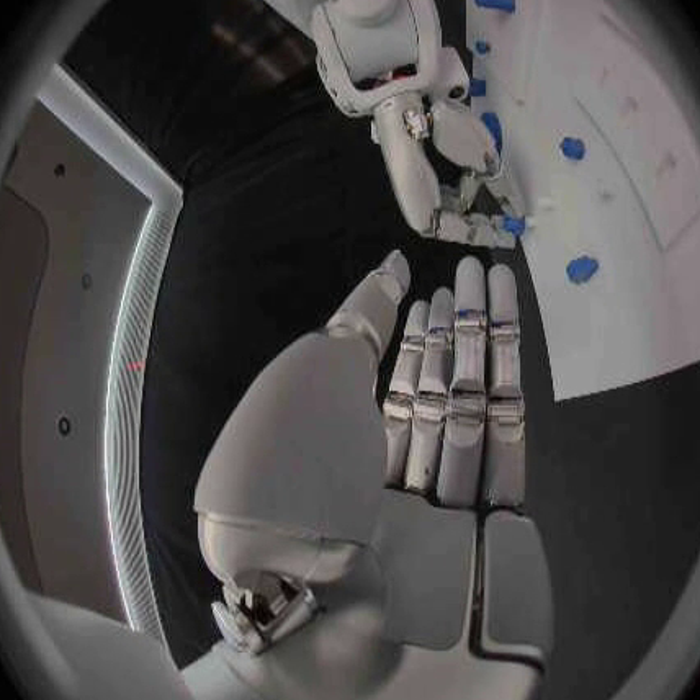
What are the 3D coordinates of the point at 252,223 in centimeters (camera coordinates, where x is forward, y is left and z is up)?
(97.3, 47.7, 49.7)

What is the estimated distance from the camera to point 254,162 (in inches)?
43.84

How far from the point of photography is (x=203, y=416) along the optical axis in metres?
0.780

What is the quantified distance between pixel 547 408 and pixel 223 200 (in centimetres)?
155.0

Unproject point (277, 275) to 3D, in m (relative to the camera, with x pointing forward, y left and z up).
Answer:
(0.850, 0.291, 0.239)

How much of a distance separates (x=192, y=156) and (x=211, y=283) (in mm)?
1128

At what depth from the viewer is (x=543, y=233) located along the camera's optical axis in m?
0.165

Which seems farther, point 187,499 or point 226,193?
point 226,193

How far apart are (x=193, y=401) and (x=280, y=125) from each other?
1.410m

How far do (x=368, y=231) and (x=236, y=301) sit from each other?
1.931ft

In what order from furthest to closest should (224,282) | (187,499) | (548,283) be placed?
(224,282)
(187,499)
(548,283)

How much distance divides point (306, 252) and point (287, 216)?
0.721ft

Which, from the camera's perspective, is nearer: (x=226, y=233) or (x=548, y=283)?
(x=548, y=283)

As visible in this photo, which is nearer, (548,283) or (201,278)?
(548,283)

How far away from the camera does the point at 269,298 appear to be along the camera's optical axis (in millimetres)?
834

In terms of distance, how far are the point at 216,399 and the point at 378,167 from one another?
101.6 centimetres

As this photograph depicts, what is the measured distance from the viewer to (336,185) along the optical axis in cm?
87.8

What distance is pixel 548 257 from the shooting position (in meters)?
0.164

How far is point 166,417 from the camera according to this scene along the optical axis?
32.58 inches

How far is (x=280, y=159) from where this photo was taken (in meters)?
1.042

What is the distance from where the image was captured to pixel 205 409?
785 millimetres

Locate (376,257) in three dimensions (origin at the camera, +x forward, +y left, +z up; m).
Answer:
(0.749, -0.093, 0.258)

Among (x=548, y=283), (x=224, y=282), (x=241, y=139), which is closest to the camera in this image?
(x=548, y=283)
